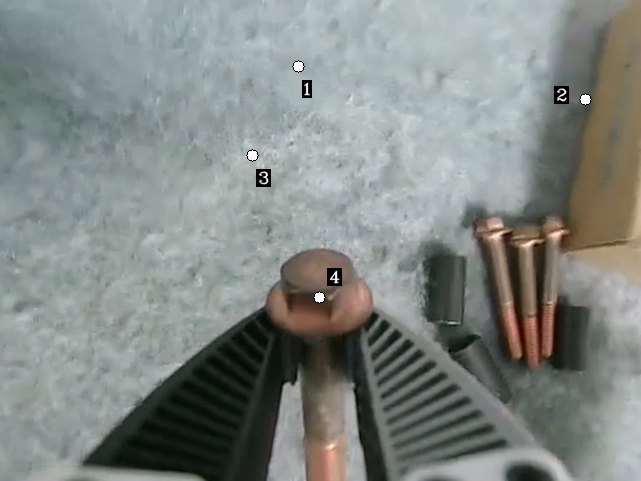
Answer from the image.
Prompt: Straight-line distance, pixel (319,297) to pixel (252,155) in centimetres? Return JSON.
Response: {"value_cm": 17.8}

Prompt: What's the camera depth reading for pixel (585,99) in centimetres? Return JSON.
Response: {"value_cm": 33.5}

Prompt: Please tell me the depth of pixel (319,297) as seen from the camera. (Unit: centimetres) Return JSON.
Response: {"value_cm": 11.4}

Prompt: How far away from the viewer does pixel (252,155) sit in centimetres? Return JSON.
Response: {"value_cm": 27.9}

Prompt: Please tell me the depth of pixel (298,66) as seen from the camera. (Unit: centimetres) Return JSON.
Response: {"value_cm": 29.4}

